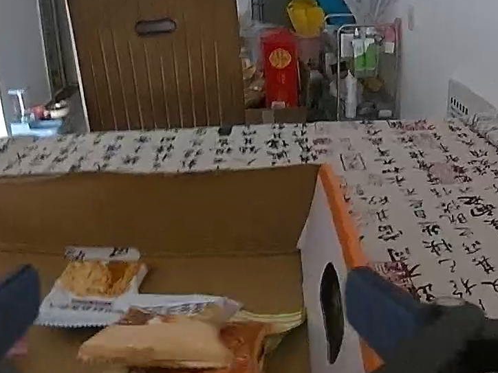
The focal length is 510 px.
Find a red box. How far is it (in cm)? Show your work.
Location: (278, 44)
Edge pixels: (278, 28), (283, 106)
Size in the image = sqrt((283 - 278)^2 + (106 - 28)^2) = 78 px
Actual size ≈ 30.0 cm
Depth = focal length * actual size / size in the image = 510 * 30.0 / 78 = 196.2 cm
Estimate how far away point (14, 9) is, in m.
2.90
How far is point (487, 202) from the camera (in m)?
0.39
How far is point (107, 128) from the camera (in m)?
1.16
